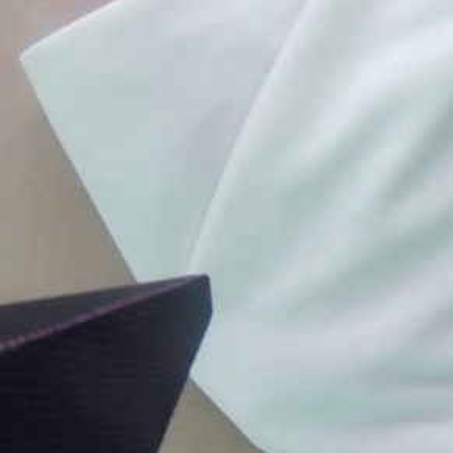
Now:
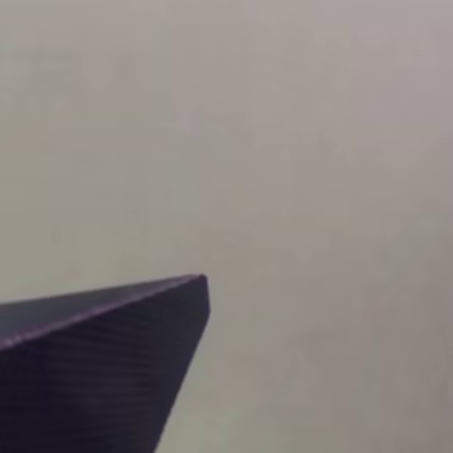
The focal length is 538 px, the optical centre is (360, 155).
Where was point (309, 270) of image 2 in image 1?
hidden
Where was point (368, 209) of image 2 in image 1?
[61, 231]
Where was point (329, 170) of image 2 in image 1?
out of view
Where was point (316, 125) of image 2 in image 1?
out of view
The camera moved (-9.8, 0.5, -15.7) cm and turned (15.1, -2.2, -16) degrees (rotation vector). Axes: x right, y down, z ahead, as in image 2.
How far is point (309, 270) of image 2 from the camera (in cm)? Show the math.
Match in image 1: hidden, so can't triangulate
Estimated depth ~ 27.8 cm
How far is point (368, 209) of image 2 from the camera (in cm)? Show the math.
Match in image 1: (61, 231)
Lens distortion: too large to triangulate
Estimated depth ~ 29.7 cm
